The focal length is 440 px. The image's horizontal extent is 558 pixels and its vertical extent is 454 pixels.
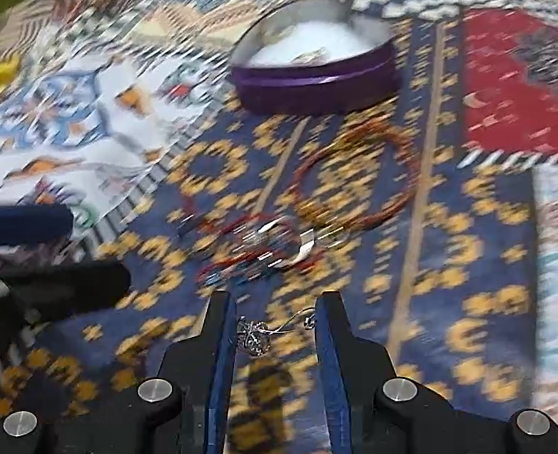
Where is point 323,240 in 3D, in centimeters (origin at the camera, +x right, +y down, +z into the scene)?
(1.9, 0.6, 18.4)

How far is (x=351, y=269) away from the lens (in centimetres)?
17.2

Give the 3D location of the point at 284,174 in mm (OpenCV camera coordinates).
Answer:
(3, -26, 215)

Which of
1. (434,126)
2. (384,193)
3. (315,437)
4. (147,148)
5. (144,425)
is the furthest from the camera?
(147,148)

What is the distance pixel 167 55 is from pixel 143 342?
0.233 metres

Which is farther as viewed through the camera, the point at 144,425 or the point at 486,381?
the point at 486,381

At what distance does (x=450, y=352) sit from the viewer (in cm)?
13.9

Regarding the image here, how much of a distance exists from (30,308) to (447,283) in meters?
0.140

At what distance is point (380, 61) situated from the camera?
225 mm

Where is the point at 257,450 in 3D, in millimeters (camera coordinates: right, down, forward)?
(-6, 69, 125)

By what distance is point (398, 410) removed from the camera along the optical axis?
0.243 ft

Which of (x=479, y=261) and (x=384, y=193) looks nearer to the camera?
(x=479, y=261)

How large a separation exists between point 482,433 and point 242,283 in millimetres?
120

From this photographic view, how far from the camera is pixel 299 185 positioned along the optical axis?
206 mm

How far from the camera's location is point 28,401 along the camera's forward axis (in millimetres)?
137

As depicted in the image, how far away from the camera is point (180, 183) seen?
225mm

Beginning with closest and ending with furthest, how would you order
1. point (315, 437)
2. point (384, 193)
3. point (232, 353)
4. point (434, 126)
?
point (232, 353)
point (315, 437)
point (384, 193)
point (434, 126)

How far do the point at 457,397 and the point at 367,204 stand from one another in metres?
0.092

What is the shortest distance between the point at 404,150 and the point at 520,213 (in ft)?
0.214

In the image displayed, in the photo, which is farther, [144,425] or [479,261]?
[479,261]

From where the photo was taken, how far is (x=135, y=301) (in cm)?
17.7

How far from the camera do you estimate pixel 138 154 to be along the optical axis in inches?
9.52

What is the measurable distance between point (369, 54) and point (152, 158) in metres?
0.134
